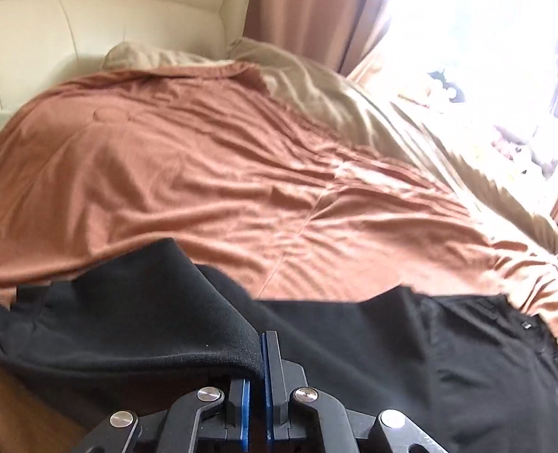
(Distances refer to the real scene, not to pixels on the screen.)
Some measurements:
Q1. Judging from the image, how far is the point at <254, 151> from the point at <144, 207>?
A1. 25.3 centimetres

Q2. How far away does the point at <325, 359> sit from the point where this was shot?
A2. 20.3 centimetres

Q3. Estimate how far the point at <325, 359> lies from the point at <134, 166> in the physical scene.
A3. 30.8 centimetres

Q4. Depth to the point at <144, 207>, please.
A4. 30.7 centimetres

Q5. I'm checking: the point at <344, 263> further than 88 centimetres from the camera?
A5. No

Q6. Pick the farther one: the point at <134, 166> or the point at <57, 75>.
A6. The point at <57, 75>

